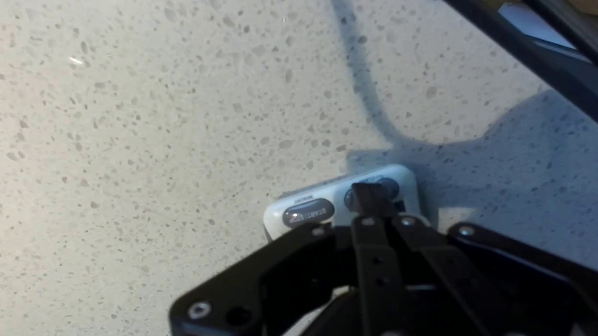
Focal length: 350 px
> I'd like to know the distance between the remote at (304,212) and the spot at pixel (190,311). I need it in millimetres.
100 mm.
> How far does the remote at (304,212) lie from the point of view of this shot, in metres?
0.179 m.
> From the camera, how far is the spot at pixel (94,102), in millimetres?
161 mm.
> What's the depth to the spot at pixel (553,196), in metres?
0.190 m.
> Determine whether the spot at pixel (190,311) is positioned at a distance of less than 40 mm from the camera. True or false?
False.
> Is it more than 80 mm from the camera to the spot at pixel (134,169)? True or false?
True.
